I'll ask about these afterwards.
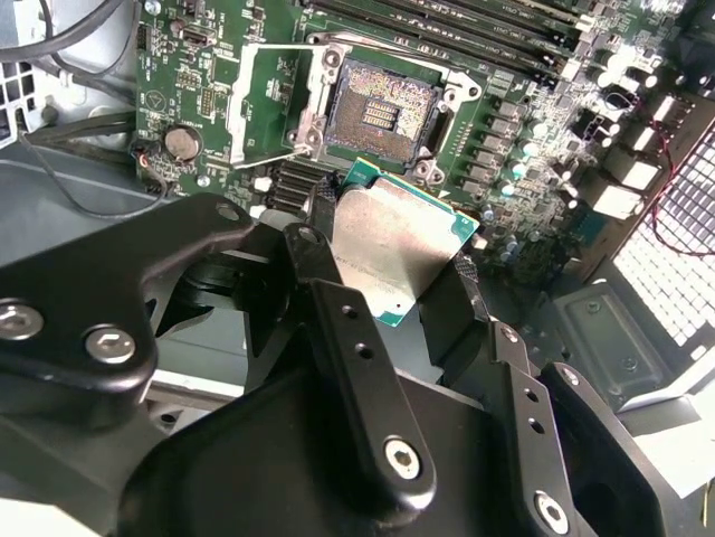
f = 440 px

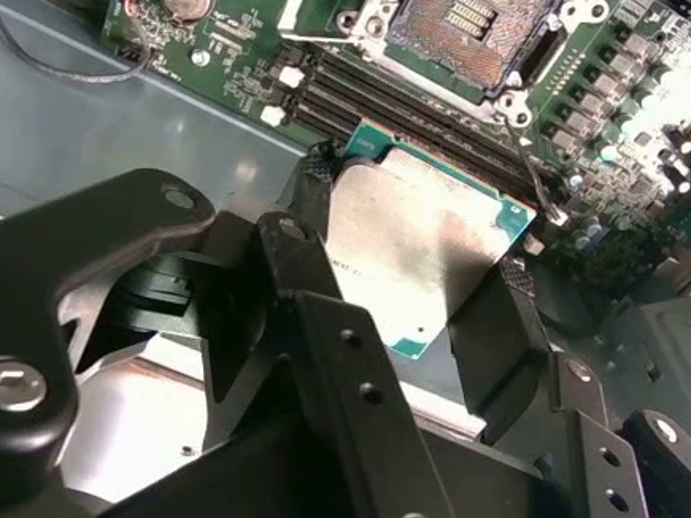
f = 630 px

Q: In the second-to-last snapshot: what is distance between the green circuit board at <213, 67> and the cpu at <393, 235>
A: 7.0 inches
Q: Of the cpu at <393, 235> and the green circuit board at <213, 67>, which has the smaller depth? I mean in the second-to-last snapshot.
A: the cpu
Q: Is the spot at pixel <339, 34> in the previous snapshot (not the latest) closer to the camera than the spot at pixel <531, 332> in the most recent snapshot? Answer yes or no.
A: no
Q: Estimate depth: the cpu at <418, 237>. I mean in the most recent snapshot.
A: 6.0 inches
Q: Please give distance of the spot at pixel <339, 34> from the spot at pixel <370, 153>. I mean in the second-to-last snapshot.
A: 2.8 inches
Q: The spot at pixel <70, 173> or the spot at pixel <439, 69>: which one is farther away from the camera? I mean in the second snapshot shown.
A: the spot at pixel <439, 69>
